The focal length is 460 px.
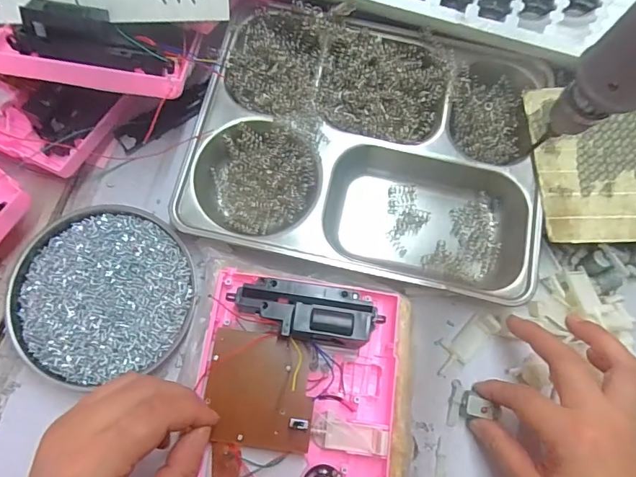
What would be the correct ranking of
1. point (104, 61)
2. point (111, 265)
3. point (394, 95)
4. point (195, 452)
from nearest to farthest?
1. point (195, 452)
2. point (104, 61)
3. point (111, 265)
4. point (394, 95)

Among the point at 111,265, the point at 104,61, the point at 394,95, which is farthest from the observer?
the point at 394,95

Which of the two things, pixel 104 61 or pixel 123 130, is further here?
pixel 123 130

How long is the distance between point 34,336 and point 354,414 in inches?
9.33

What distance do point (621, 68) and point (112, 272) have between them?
13.16 inches

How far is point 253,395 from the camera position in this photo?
0.310 meters

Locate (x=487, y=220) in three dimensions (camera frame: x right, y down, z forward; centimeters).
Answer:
(14.2, -1.6, 38.9)

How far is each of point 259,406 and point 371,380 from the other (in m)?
0.080

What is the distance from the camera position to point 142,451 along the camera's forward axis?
0.233 metres

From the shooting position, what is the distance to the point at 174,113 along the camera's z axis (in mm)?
401

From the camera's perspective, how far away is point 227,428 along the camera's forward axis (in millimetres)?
305

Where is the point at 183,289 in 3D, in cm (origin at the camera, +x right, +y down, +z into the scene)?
(-10.2, 3.8, 34.2)

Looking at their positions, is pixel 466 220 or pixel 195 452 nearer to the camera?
pixel 195 452

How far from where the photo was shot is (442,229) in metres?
0.392

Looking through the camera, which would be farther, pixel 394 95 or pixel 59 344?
pixel 394 95

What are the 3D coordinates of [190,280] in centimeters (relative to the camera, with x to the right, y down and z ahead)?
(-9.7, 3.2, 34.4)

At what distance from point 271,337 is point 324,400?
5.7 centimetres

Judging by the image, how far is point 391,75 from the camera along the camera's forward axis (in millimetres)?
385

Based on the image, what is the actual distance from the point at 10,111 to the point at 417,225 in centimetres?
34.3

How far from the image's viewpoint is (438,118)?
388 millimetres

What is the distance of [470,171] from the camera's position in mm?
396

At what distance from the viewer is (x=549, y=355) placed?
0.315 meters

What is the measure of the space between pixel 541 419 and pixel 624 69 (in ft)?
0.686
